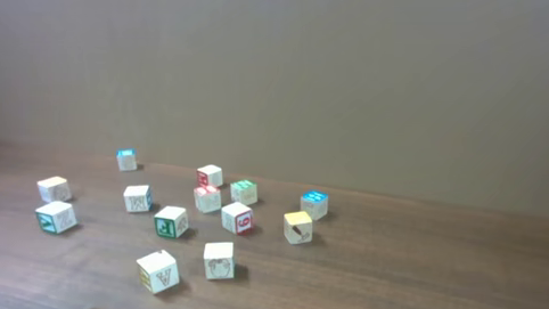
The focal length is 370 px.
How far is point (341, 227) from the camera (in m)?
0.528
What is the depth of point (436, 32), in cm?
51.3
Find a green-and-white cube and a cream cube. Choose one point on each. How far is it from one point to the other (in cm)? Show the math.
Green-and-white cube: at (56, 216), depth: about 47.5 cm
Cream cube: at (157, 263), depth: about 38.2 cm
Offset across the image: about 17.9 cm
Depth offset = 47.5 - 38.2 = 9.3 cm
Distance = sqrt(offset across the image^2 + depth offset^2) = sqrt(17.9^2 + 9.3^2) = 20.2 cm
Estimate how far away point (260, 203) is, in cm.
58.7
